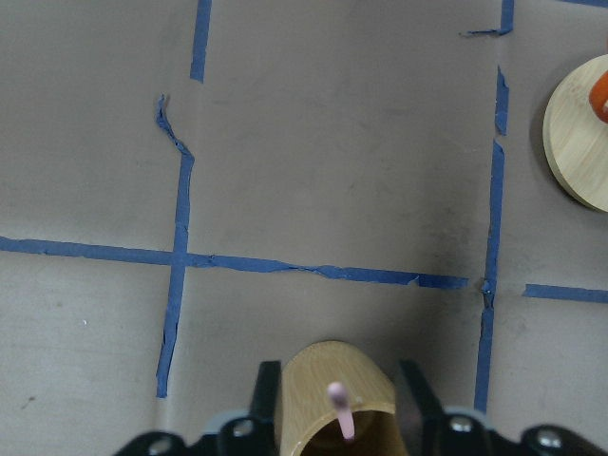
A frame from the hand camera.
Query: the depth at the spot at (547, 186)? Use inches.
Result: 14in
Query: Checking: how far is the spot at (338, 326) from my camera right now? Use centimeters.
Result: 33cm
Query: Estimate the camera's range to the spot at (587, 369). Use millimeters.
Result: 344mm
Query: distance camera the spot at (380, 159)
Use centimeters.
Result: 34cm
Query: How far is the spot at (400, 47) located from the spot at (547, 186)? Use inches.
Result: 6in
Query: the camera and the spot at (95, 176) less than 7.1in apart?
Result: no
